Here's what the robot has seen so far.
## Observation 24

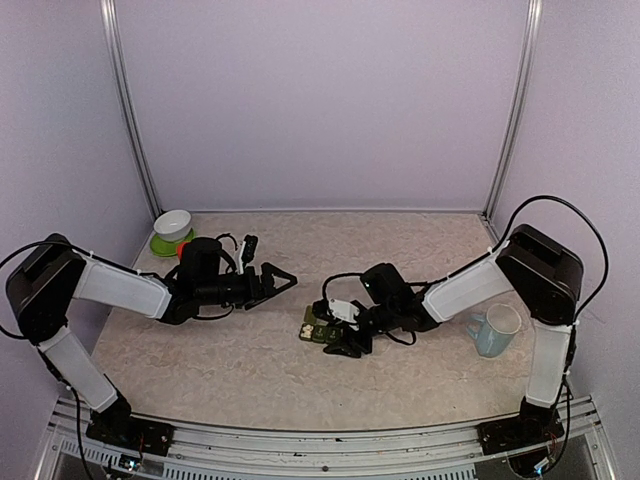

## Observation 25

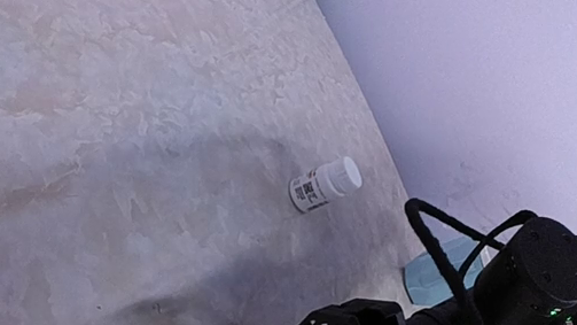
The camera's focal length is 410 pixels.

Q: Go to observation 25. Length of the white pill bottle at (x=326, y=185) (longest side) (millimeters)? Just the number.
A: 64
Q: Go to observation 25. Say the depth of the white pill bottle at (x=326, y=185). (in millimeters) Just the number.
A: 340
